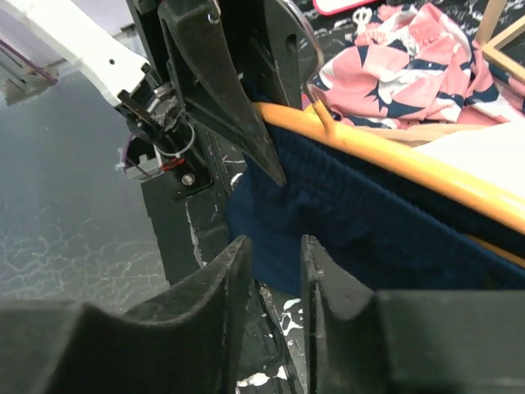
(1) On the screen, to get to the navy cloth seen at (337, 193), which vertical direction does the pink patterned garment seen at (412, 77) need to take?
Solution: Down
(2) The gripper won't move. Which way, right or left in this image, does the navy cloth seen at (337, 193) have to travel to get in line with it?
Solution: Left
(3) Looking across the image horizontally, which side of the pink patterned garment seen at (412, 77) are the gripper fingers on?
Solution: Left
